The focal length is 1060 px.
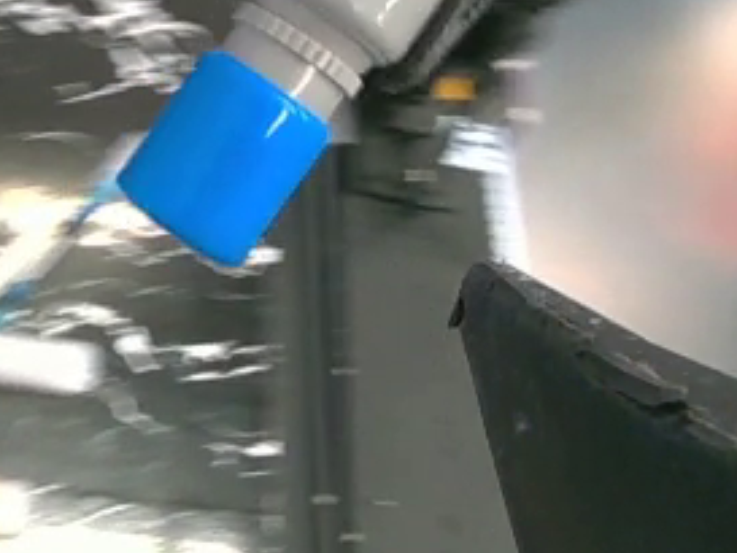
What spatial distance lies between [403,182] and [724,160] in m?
0.322

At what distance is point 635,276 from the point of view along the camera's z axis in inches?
29.37

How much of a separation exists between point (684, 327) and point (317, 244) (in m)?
0.281

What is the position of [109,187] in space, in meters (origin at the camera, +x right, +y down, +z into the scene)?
(-0.136, -0.046, 0.540)

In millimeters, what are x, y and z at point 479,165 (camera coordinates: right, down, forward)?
(69, -72, 699)

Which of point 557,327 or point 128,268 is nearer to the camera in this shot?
point 557,327

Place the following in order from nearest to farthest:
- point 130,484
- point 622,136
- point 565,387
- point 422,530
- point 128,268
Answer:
1. point 565,387
2. point 130,484
3. point 128,268
4. point 422,530
5. point 622,136

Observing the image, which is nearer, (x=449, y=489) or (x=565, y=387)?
(x=565, y=387)

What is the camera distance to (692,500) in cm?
9.6

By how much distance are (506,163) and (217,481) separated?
11.98 inches

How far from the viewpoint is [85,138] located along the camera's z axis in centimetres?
54.2

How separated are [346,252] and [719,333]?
0.970 ft

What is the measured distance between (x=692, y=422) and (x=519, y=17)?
49.3 cm

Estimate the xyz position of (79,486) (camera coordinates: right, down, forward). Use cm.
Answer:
(-13.3, 9.7, 48.3)

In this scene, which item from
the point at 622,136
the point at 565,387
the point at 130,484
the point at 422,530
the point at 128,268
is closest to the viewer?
the point at 565,387

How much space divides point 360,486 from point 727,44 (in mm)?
544

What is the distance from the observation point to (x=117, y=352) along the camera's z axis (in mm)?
515

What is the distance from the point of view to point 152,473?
1.662ft

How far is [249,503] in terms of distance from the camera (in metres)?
0.532

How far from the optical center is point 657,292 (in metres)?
0.752

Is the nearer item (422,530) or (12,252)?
(12,252)

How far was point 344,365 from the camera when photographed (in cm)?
58.8

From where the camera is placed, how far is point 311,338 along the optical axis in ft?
1.915
